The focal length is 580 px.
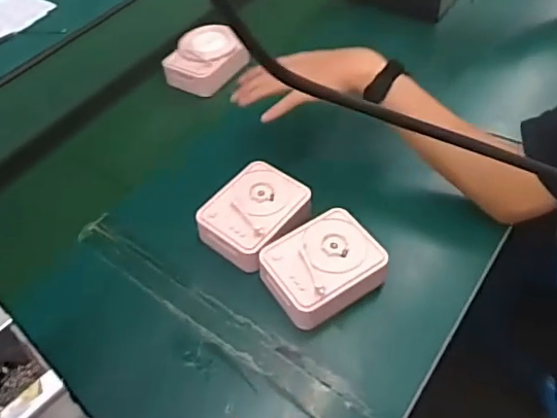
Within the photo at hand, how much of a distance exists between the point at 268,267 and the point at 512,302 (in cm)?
60.9

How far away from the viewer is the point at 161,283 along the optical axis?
705 millimetres

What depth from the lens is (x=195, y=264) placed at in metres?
0.726

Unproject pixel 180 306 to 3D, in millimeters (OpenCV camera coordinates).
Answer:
(-116, 110, 684)

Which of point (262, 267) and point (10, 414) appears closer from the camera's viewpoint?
point (10, 414)

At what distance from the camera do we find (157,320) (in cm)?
67.0

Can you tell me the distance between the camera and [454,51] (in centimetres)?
102.9

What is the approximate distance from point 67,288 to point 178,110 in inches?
14.10

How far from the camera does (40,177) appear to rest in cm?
81.8

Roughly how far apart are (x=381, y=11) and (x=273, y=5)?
0.868ft

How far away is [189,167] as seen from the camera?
0.856 metres

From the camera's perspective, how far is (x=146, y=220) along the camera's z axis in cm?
77.6

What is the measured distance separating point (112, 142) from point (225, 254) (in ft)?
0.993

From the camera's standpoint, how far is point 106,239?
0.748 meters

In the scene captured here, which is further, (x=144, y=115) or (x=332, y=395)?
(x=144, y=115)

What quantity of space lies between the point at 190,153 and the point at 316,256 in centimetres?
30.4

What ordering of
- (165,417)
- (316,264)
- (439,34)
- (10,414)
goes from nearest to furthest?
(10,414)
(165,417)
(316,264)
(439,34)

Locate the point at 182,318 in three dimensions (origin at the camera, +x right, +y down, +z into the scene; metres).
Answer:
(-0.112, 0.122, 0.674)

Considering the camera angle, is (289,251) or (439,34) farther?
(439,34)

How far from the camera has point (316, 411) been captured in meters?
0.611

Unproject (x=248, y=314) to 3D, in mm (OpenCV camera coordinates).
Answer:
(-37, 118, 682)

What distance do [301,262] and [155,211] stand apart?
23.7 centimetres

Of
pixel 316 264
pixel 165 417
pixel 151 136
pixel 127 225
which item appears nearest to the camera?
pixel 165 417
